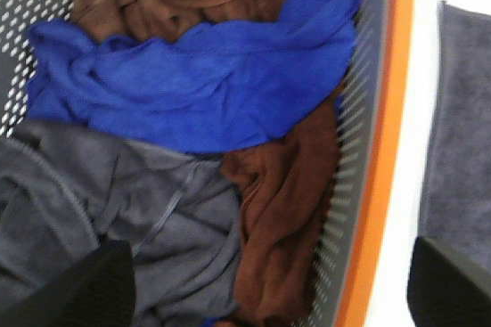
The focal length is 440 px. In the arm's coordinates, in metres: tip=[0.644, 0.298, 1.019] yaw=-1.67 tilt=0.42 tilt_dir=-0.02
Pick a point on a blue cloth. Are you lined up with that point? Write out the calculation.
Blue cloth: pixel (228, 87)
Spot straight below the gripper: (274, 213)
Error right in the image ~ -0.040 m
Error up in the image ~ 0.101 m
Image right, in the arm's axes = (cos(yaw), sin(yaw)) = (cos(-1.67), sin(-1.67)) = (-0.099, -0.995)
Image up, in the arm's axes = (-sin(yaw), cos(yaw)) = (0.995, -0.099)
Move = error right * image right + error up * image up = -0.040 * (-0.099, -0.995) + 0.101 * (0.995, -0.099) = (0.104, 0.030) m
Goal = tip + move = (0.644, 0.298) + (0.104, 0.030) = (0.748, 0.328) m
Length of the move = sqrt(0.104**2 + 0.030**2) = 0.108 m
Lined up (within 0.02 m)? 0.108 >= 0.02, so no
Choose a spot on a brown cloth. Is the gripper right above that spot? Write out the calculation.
Brown cloth: pixel (143, 0)
Spot straight below the gripper: (274, 213)
Error right in the image ~ -0.108 m
Error up in the image ~ 0.168 m
Image right, in the arm's axes = (cos(yaw), sin(yaw)) = (cos(-1.67), sin(-1.67)) = (-0.099, -0.995)
Image up, in the arm's axes = (-sin(yaw), cos(yaw)) = (0.995, -0.099)
Move = error right * image right + error up * image up = -0.108 * (-0.099, -0.995) + 0.168 * (0.995, -0.099) = (0.178, 0.091) m
Goal = tip + move = (0.644, 0.298) + (0.178, 0.091) = (0.822, 0.389) m
Length of the move = sqrt(0.178**2 + 0.091**2) = 0.200 m
Lined up (within 0.02 m)? 0.200 >= 0.02, so no
